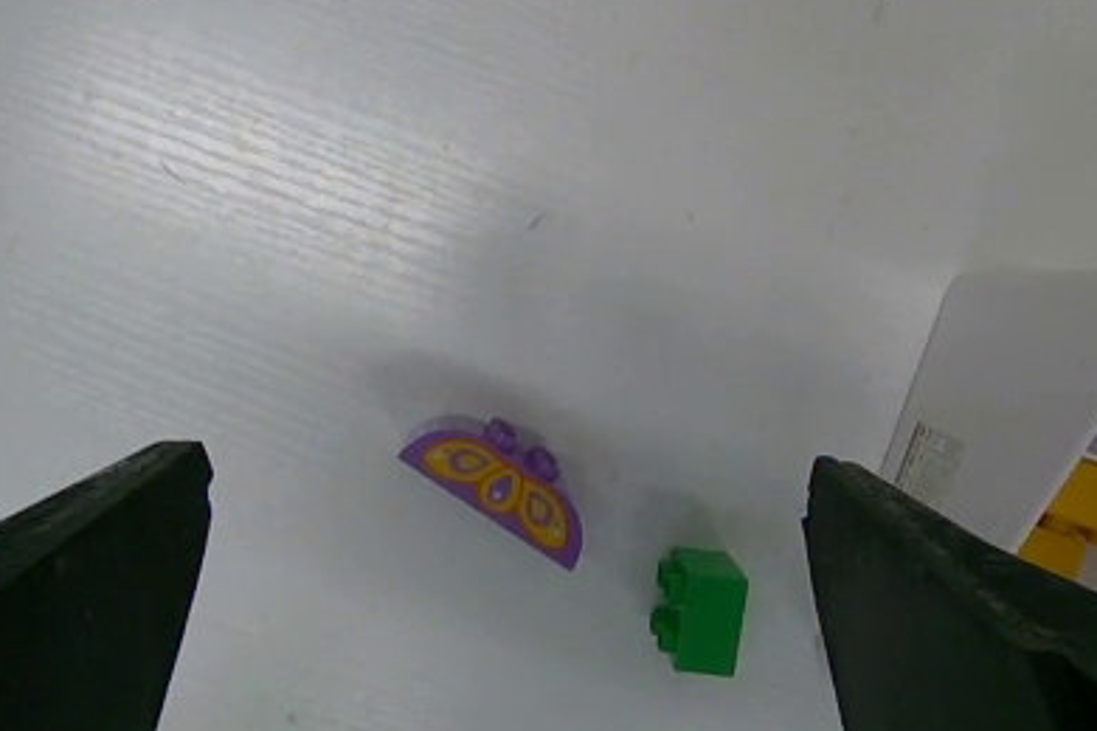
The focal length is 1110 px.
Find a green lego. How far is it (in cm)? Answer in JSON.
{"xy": [698, 617], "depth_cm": 33.9}
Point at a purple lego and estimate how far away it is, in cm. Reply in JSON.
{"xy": [473, 462], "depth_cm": 33.1}
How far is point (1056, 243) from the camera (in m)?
0.367
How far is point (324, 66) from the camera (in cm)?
35.0
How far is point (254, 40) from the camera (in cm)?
34.8
